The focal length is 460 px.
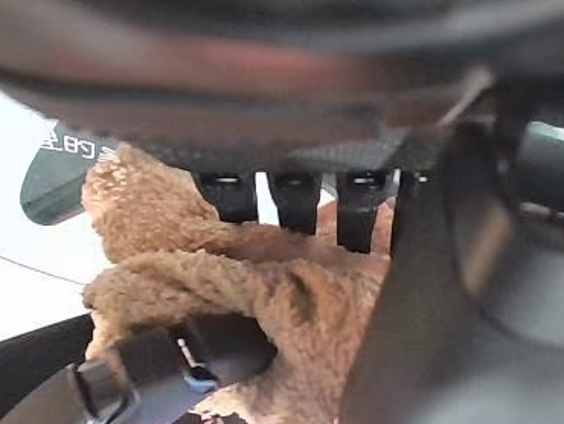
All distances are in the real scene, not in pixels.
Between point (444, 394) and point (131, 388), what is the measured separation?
0.361 ft

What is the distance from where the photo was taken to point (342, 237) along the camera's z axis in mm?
165

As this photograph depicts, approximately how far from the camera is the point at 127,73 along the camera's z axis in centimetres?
6.8

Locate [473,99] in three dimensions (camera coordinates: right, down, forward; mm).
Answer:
(27, -15, 66)

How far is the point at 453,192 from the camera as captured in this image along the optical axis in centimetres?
6.6

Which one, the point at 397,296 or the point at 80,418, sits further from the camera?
the point at 80,418

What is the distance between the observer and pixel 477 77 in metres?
0.062

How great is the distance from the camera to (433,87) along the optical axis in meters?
0.064

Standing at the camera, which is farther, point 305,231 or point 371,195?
point 305,231

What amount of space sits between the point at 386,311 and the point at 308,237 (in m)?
0.099

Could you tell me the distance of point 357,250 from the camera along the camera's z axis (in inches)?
6.59

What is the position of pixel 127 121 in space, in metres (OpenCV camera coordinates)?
(-0.023, -0.013, 0.077)

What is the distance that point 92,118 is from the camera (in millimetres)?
78

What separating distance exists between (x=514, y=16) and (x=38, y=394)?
0.159 metres

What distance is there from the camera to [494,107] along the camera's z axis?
63 mm

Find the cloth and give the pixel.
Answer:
[267, 301]

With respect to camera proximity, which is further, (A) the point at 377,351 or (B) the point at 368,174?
(B) the point at 368,174

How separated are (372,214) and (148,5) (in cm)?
10.3
